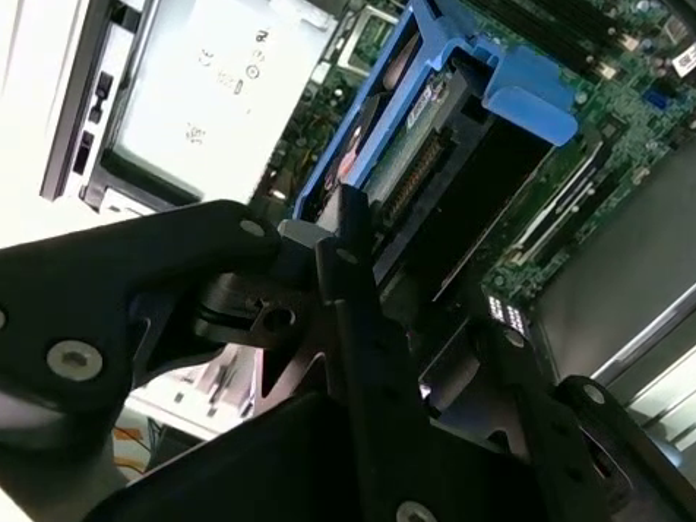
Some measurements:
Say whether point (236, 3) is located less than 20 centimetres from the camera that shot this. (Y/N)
N.
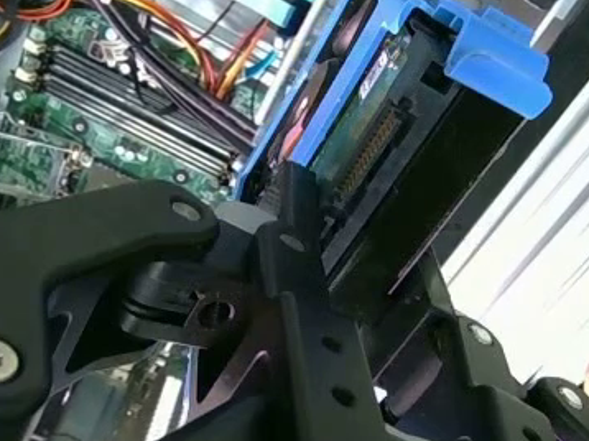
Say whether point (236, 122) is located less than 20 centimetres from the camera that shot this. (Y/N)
N.
